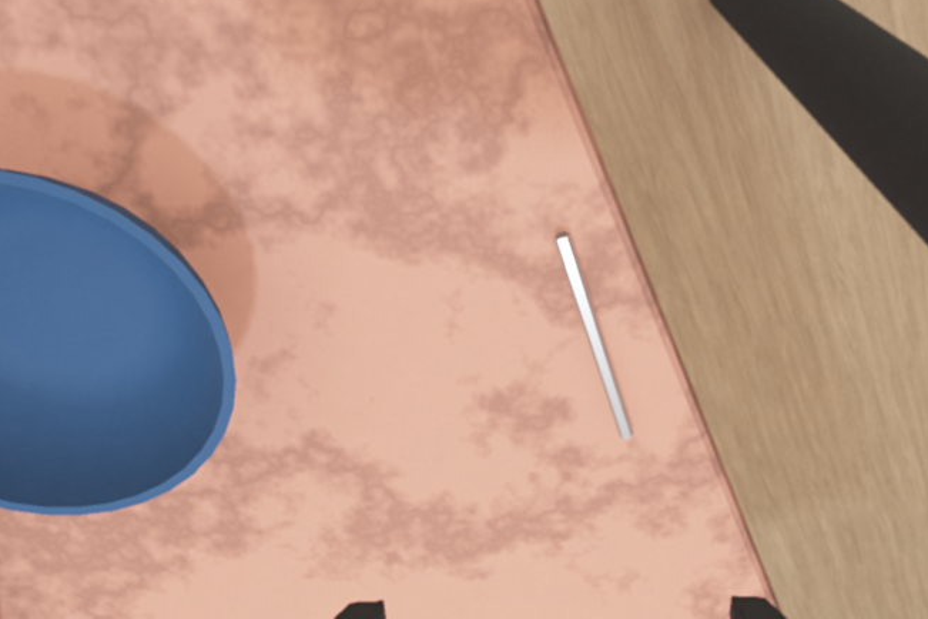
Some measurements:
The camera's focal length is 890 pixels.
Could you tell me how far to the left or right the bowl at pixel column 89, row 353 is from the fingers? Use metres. Roughly 0.131 metres to the left for the bowl at pixel column 89, row 353.
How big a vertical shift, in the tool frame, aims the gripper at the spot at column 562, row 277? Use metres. About 0.001 metres up.
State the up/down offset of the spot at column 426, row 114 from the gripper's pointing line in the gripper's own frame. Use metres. 0.050 metres up in the tool frame.
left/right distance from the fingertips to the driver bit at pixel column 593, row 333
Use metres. 0.010 metres to the right, approximately.
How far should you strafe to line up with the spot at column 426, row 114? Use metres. Just about 0.033 metres to the left.
